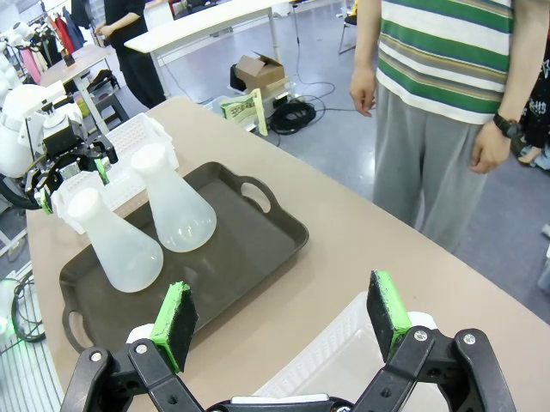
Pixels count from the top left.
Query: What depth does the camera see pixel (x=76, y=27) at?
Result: Approximately 300.6 cm
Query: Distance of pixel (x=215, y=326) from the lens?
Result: Approximately 40.8 cm
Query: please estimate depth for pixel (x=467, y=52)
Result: Approximately 46.2 cm
